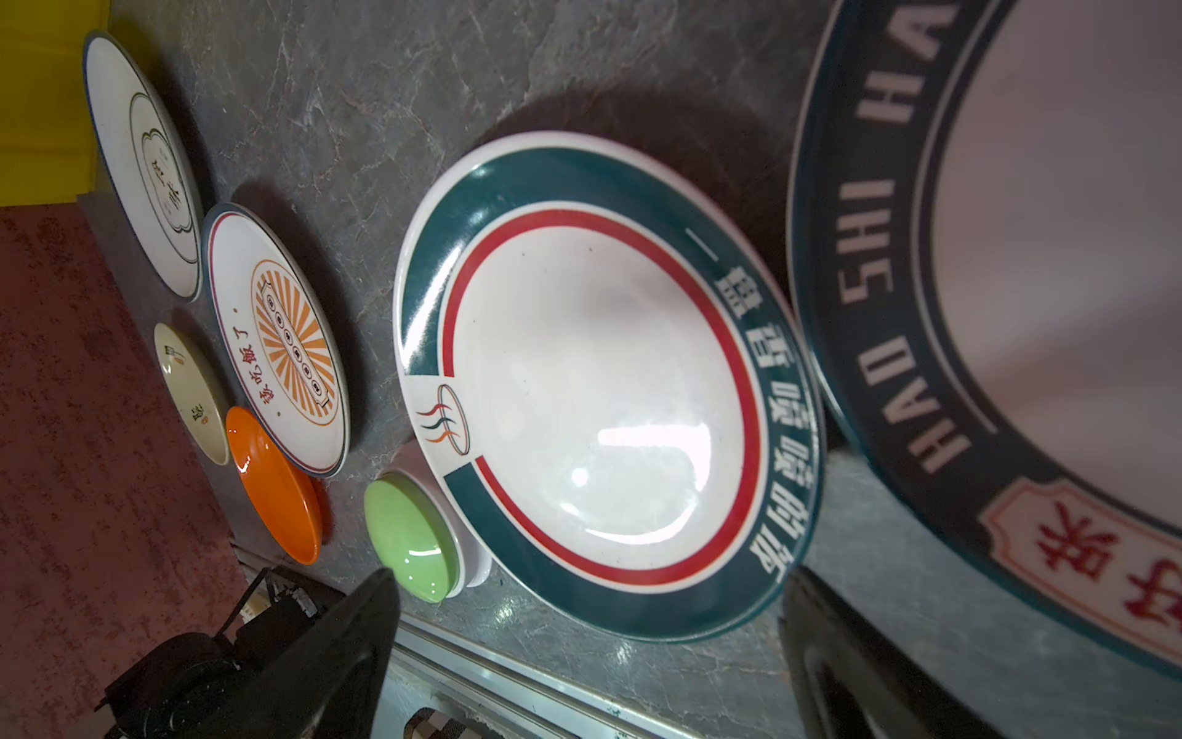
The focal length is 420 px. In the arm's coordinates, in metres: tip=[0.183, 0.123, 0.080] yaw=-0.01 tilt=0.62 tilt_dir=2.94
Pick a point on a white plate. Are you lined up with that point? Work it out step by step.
White plate: at (277, 334)
Spot straight below the gripper: (685, 459)
Error right in the image ~ -0.303 m
Error up in the image ~ -0.007 m (as if seen from straight overhead; perspective puts the point's pixel above the landing spot)
Image right, in the arm's axes = (cos(yaw), sin(yaw)) = (cos(-0.01), sin(-0.01)) = (1.000, -0.010)
Image up, in the arm's axes = (-sin(yaw), cos(yaw)) = (0.010, 1.000)
Move = error right * image right + error up * image up = -0.303 * (1.000, -0.010) + (-0.007) * (0.010, 1.000) = (-0.303, -0.004) m
Target = tip + move = (0.183, 0.123) + (-0.303, -0.004) = (-0.120, 0.119) m
Distance to move = sqrt((-0.303)**2 + (-0.004)**2) = 0.303 m
Lined up (within 0.02 m)? 0.303 >= 0.02, so no
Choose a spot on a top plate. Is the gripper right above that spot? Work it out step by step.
Top plate: at (609, 388)
Spot straight below the gripper: (685, 459)
Error right in the image ~ -0.031 m
Error up in the image ~ 0.017 m
Image right, in the arm's axes = (cos(yaw), sin(yaw)) = (cos(-0.01), sin(-0.01)) = (1.000, -0.010)
Image up, in the arm's axes = (-sin(yaw), cos(yaw)) = (0.010, 1.000)
Move = error right * image right + error up * image up = -0.031 * (1.000, -0.010) + 0.017 * (0.010, 1.000) = (-0.031, 0.017) m
Target = tip + move = (0.183, 0.123) + (-0.031, 0.017) = (0.152, 0.140) m
Distance to move = sqrt((-0.031)**2 + 0.017**2) = 0.035 m
Lined up (within 0.02 m)? 0.035 >= 0.02, so no
